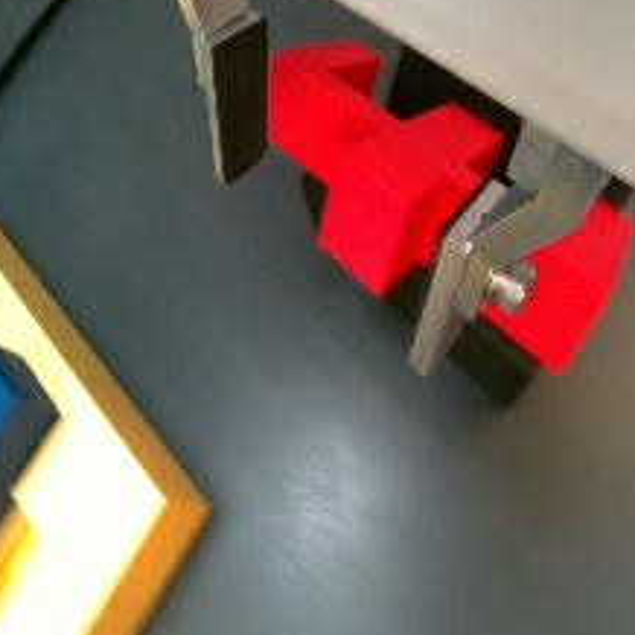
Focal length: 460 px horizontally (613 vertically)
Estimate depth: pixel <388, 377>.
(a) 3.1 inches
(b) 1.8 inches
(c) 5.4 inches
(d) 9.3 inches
d
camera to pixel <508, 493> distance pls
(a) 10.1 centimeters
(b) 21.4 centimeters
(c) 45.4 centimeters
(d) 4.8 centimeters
b
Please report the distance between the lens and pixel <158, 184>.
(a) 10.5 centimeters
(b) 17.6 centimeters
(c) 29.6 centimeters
c
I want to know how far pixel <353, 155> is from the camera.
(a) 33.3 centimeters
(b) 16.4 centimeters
b
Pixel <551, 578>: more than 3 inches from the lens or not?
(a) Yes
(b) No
a
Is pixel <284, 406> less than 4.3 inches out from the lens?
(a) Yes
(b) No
b
